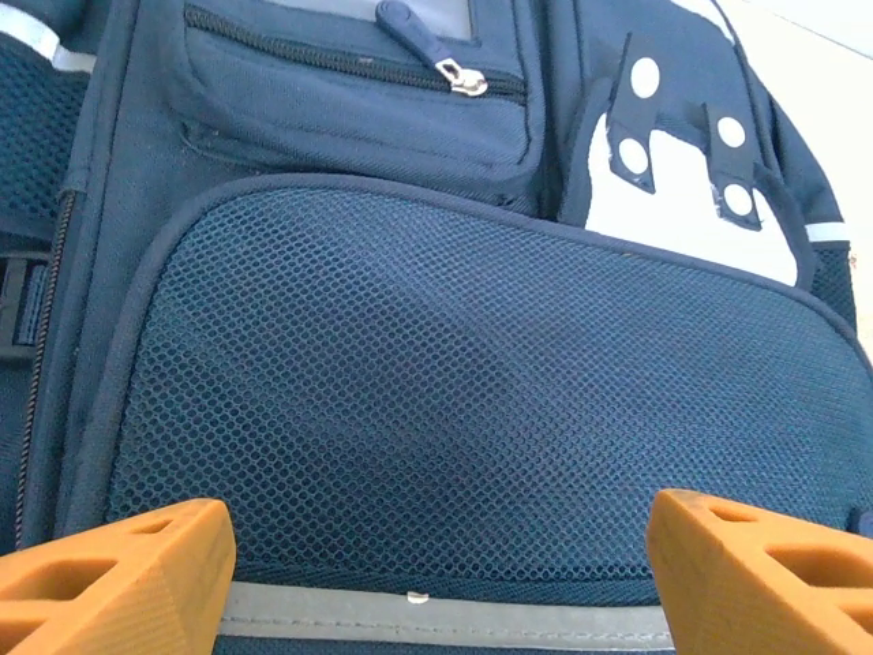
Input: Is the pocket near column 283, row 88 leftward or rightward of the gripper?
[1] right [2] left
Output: [2] left
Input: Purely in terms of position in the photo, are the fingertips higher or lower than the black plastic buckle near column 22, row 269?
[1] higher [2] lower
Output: [2] lower
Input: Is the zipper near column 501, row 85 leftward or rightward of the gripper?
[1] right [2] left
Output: [1] right
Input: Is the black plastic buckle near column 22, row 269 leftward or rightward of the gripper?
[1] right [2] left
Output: [2] left
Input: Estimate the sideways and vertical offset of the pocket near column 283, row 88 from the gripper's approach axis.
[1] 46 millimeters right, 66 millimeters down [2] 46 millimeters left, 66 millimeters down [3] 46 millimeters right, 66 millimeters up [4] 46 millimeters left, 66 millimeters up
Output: [4] 46 millimeters left, 66 millimeters up
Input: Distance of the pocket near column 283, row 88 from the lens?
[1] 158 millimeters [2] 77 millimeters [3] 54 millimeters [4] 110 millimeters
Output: [1] 158 millimeters
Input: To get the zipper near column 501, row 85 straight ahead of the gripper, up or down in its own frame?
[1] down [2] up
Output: [2] up
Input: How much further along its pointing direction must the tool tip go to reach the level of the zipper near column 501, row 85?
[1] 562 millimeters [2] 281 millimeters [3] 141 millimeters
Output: [3] 141 millimeters
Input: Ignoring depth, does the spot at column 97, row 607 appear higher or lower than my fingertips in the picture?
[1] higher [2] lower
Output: [2] lower
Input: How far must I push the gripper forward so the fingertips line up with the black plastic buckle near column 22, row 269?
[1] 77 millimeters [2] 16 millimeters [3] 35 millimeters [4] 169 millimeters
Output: [1] 77 millimeters
